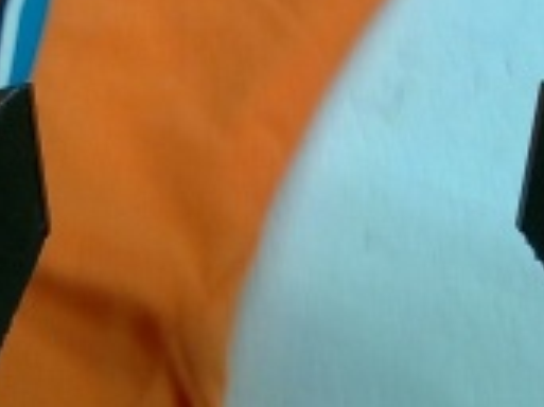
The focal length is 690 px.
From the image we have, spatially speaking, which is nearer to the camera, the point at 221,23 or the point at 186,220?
the point at 186,220

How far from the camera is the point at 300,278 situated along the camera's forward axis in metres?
0.154

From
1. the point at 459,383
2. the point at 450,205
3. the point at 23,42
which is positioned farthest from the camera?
the point at 23,42

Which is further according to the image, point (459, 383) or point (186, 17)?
point (186, 17)

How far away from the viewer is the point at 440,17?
19.2 cm

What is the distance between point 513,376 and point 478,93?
0.072 meters

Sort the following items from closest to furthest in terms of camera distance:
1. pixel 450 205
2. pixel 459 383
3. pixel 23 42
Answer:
pixel 459 383
pixel 450 205
pixel 23 42

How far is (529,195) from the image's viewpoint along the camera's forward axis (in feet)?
0.382

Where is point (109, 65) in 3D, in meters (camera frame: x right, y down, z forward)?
(-0.043, -0.037, 0.179)

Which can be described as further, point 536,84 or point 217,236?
point 536,84

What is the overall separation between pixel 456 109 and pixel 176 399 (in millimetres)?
98

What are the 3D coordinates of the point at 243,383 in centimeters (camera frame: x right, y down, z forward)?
(-0.6, 3.6, 14.3)

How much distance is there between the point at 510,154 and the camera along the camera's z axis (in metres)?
0.169

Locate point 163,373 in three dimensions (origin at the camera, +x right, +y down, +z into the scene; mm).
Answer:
(-22, 34, 141)

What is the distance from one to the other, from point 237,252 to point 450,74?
2.98 inches

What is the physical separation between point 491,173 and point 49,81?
0.114m

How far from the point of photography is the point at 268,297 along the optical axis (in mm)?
152

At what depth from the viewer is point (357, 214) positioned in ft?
0.530

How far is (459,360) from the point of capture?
0.143 m

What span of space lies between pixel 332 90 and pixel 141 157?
5.3cm

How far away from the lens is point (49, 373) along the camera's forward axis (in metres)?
0.141

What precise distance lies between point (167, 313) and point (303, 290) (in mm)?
30

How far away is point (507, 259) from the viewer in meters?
0.155
